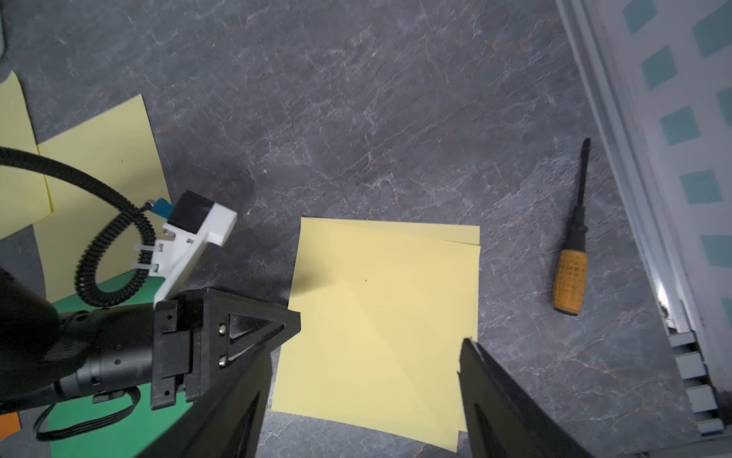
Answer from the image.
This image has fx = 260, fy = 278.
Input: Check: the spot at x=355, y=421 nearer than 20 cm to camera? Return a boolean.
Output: false
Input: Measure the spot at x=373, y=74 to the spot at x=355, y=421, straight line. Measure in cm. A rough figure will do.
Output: 35 cm
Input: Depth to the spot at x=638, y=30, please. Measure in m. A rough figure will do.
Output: 0.26 m
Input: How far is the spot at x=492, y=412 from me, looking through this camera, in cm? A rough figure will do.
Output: 7 cm
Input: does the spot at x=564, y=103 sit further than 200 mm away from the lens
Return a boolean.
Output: true
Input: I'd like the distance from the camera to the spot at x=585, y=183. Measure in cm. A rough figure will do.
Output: 26 cm
